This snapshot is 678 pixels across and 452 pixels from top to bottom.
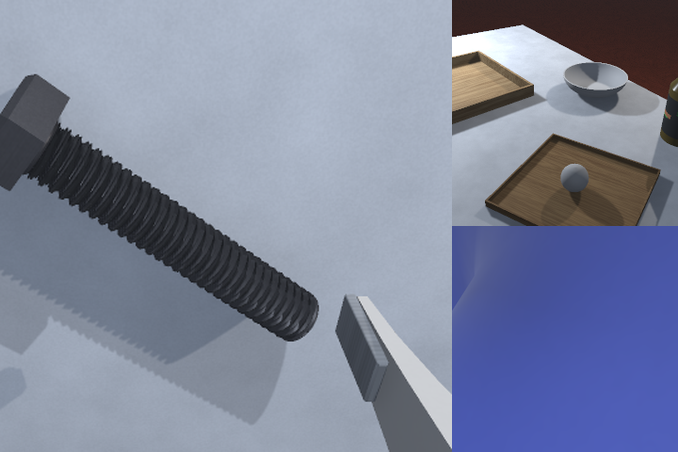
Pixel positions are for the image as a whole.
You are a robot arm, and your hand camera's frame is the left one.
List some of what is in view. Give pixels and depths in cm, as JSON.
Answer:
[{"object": "bolt", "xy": [136, 210], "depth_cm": 13.0}]

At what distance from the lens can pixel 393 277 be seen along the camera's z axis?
17.5 cm

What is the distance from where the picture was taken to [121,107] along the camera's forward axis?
13.5 cm

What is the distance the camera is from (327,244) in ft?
0.54

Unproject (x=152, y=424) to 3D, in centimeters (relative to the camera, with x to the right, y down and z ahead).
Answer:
(-2.7, 7.2, 19.7)

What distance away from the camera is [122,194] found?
128 mm

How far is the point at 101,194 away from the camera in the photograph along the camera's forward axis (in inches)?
4.95

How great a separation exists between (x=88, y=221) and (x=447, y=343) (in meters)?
0.13

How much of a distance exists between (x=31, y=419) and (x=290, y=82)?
0.14 meters

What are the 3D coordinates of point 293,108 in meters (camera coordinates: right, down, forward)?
(0.017, -0.030, 0.142)

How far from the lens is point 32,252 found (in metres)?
0.15

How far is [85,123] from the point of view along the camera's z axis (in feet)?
0.45

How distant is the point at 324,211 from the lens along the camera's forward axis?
16.0 centimetres
